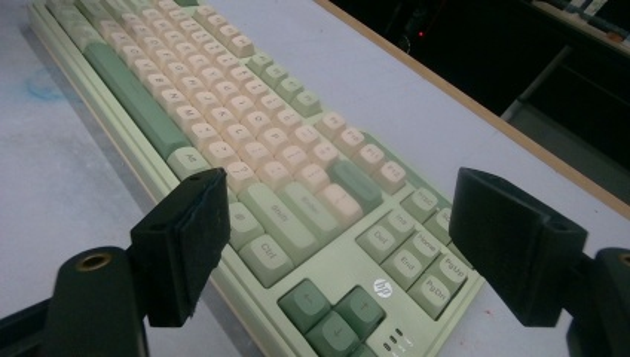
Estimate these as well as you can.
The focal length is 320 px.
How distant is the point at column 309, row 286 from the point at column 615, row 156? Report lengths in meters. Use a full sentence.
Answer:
distance from the point at column 615, row 156 to the point at column 309, row 286 is roughly 1.709 m
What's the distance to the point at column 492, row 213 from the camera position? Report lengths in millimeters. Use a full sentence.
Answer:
The camera sees the point at column 492, row 213 at a depth of 82 mm.
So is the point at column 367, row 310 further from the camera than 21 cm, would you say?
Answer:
no
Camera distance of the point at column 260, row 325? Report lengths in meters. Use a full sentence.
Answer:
The distance from the camera to the point at column 260, row 325 is 0.142 m.
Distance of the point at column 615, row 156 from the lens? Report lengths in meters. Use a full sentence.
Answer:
Relative to the camera, the point at column 615, row 156 sits at a depth of 1.318 m.
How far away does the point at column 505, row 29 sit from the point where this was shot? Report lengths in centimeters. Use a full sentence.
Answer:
From the lens, the point at column 505, row 29 is about 147.5 cm away.
